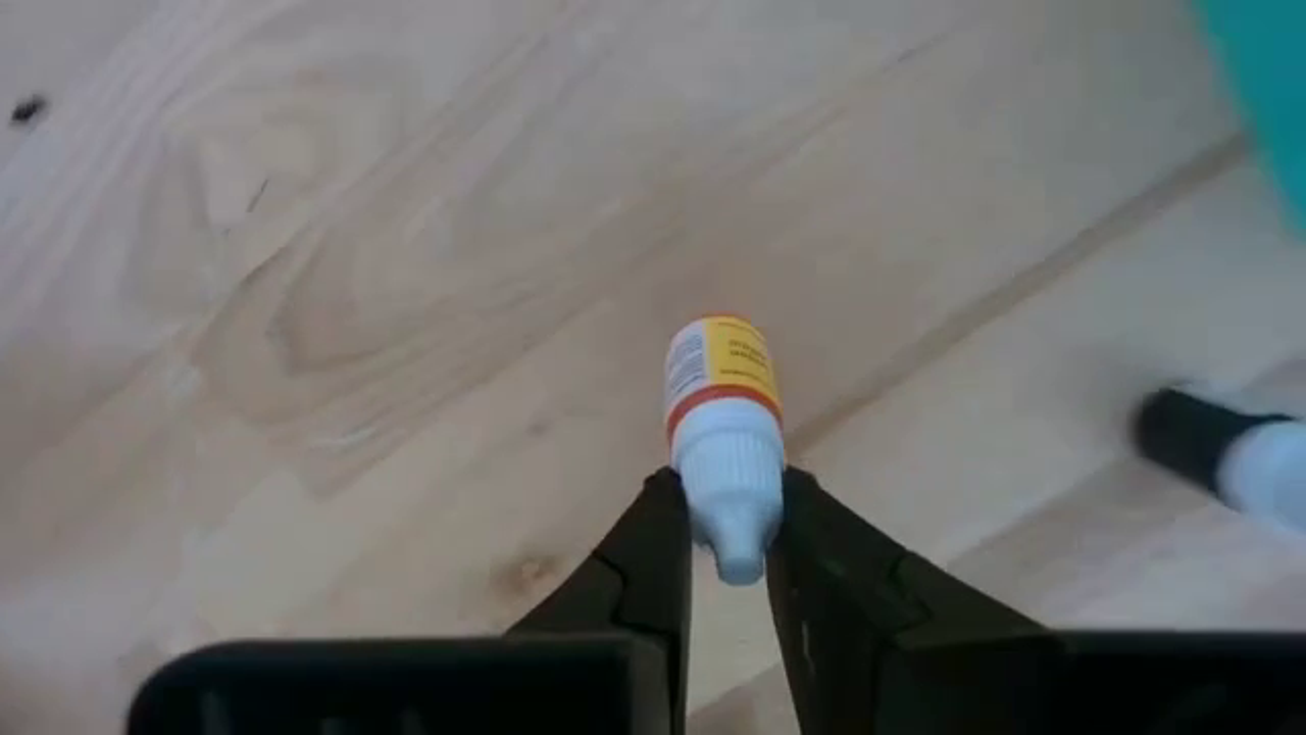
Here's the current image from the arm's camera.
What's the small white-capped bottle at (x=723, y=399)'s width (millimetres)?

17 millimetres

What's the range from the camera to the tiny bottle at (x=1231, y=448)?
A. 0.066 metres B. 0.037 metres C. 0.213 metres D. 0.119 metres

D

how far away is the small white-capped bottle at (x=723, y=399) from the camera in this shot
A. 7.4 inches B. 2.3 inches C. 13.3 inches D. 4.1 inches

D

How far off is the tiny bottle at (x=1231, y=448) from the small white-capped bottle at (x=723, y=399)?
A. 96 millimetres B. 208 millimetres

A

